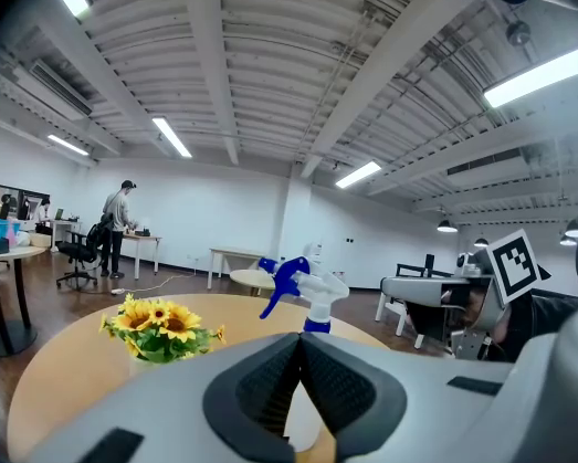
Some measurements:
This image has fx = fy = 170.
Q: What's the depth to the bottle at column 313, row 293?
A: 21 cm.
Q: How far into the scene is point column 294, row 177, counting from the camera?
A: 417 cm.
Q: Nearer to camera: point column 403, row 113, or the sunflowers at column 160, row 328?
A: The sunflowers at column 160, row 328.
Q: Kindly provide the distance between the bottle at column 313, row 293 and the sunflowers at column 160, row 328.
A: 26 cm.
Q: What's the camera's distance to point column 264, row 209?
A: 414 cm.
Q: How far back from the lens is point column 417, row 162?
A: 288 cm.
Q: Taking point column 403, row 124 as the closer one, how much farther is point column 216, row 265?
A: 162 cm.
